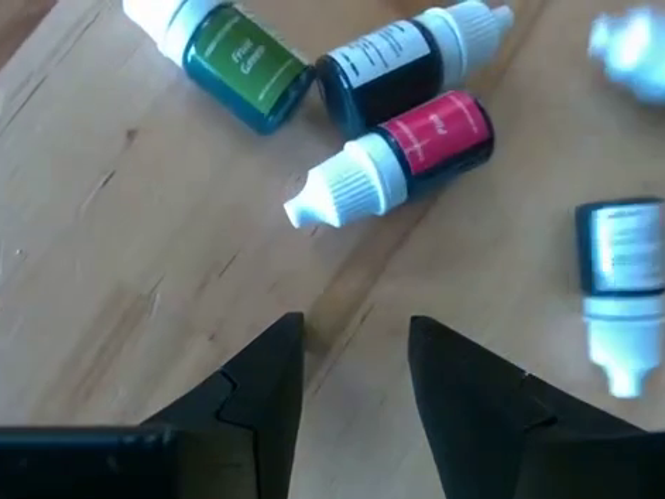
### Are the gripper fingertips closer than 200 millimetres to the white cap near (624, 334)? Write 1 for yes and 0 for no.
1

